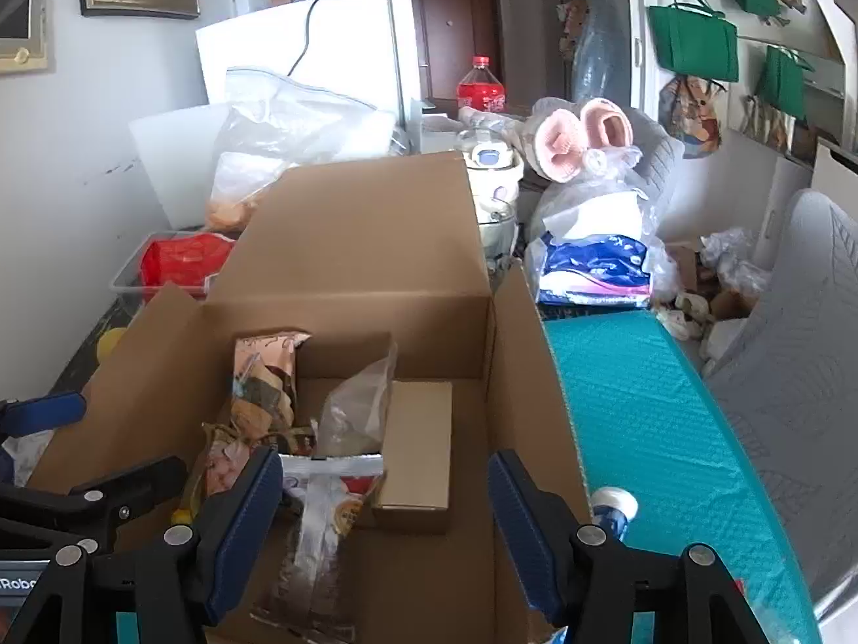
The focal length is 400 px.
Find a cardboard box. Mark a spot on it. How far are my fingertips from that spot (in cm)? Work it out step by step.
Where the fingertips would meet: at (388, 458), depth ≈ 12.9 cm
Cardboard box: at (410, 501), depth ≈ 21.4 cm
Forward = object depth - fingertip depth = 21.4 - 12.9 = 8.5 cm
Right of the fingertips ≈ 1.3 cm
Down from the fingertips ≈ 5.0 cm
Straight-line distance = sqrt(forward^2 + right^2 + down^2) = sqrt(8.5^2 + 1.3^2 + 5.0^2) = 9.9 cm
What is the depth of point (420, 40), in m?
2.84
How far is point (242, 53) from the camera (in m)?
0.70
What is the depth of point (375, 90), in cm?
79.2
